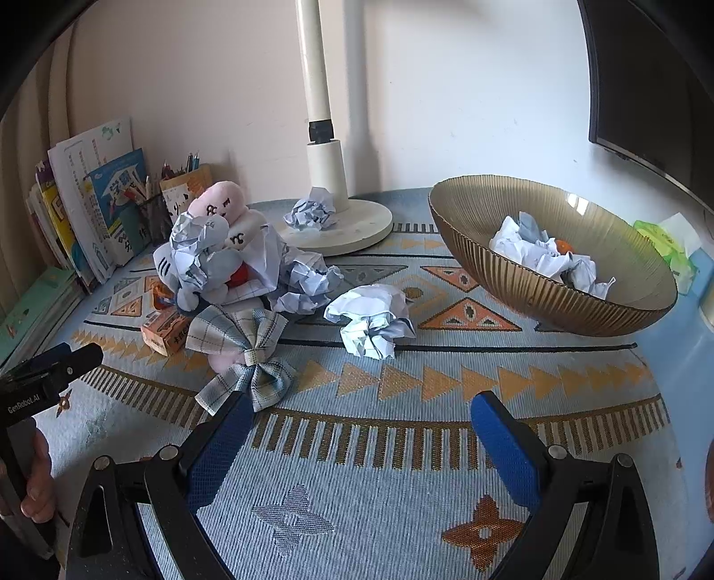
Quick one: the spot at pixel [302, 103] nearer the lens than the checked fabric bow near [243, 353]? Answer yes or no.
No
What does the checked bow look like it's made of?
Woven fabric
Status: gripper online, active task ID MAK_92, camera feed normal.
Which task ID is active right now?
The active task ID is MAK_92.
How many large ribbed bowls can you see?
Just one
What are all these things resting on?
They are on a table covered with a patterned blue-grey cloth.
